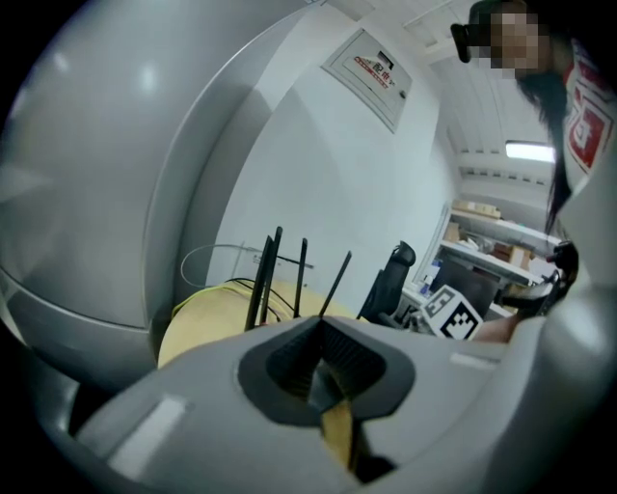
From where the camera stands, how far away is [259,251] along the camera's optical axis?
1.656ft

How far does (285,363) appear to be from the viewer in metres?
0.066

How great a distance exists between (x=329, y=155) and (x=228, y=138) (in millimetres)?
427

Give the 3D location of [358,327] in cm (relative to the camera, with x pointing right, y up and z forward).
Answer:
(2.9, -5.2, 8.4)

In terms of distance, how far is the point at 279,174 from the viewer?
0.454 meters

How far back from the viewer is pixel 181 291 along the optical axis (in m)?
0.565

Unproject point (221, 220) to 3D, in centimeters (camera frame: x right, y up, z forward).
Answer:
(-30.3, 8.3, 43.4)

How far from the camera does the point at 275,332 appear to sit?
0.080 m

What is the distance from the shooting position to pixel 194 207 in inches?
20.03

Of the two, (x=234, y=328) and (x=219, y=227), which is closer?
(x=234, y=328)

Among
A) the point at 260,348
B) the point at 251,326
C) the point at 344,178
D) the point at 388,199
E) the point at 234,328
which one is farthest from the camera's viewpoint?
the point at 388,199

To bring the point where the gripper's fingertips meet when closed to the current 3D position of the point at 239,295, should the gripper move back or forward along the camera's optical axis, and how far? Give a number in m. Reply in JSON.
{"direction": "forward", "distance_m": 0.234}

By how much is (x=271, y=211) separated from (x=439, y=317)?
508mm

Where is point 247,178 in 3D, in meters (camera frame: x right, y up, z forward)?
(-0.210, 0.214, 0.421)

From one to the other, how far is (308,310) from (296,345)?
389 mm

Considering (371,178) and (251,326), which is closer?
(251,326)

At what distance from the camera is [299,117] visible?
0.410 meters

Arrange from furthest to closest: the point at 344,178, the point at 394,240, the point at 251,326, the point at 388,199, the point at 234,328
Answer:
the point at 394,240
the point at 388,199
the point at 344,178
the point at 234,328
the point at 251,326

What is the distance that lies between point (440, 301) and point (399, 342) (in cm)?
18.4

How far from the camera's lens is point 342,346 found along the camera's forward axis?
78mm

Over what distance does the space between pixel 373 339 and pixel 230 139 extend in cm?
74.0

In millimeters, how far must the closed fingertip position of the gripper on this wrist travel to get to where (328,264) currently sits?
545

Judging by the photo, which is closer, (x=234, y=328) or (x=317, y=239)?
(x=234, y=328)

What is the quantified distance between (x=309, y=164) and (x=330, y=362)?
21.42 inches

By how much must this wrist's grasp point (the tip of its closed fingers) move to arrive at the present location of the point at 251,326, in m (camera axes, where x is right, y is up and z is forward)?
(-0.087, -0.051, 0.055)

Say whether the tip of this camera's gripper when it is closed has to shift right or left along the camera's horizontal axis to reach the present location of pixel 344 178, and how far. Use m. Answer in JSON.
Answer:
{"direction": "right", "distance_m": 0.121}

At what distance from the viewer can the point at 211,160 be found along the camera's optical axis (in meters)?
0.479
